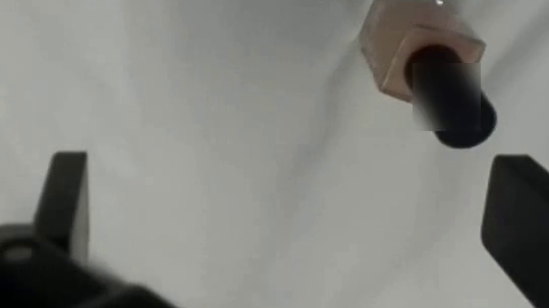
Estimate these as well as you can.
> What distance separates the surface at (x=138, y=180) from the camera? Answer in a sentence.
Seen from the camera, the surface at (x=138, y=180) lies at a depth of 0.320 metres.
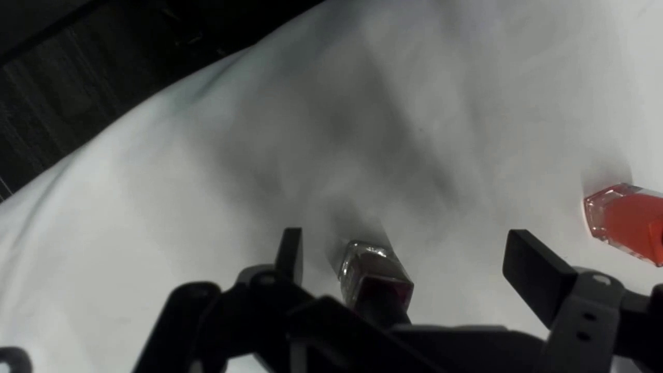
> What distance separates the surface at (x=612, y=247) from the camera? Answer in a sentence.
Seen from the camera, the surface at (x=612, y=247) lies at a depth of 0.228 metres.
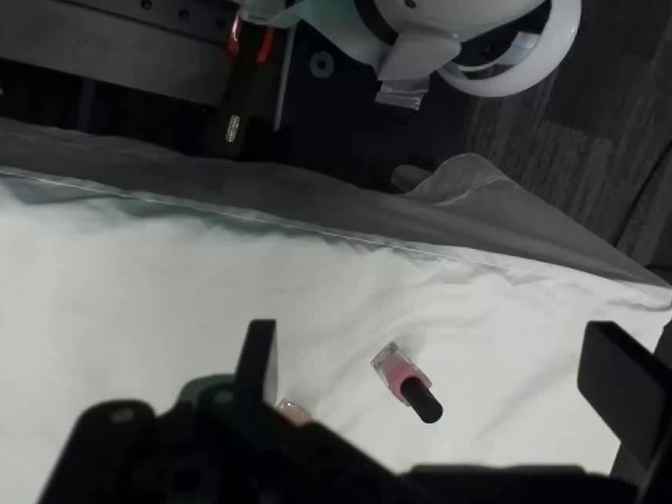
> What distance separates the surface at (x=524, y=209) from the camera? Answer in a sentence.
Seen from the camera, the surface at (x=524, y=209) lies at a depth of 0.672 metres.
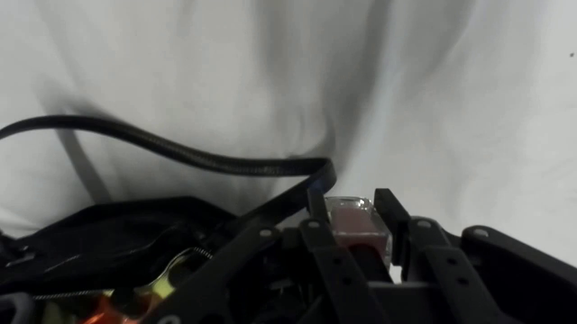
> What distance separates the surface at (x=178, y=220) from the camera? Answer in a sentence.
Seen from the camera, the surface at (x=178, y=220) lies at a depth of 0.235 metres.
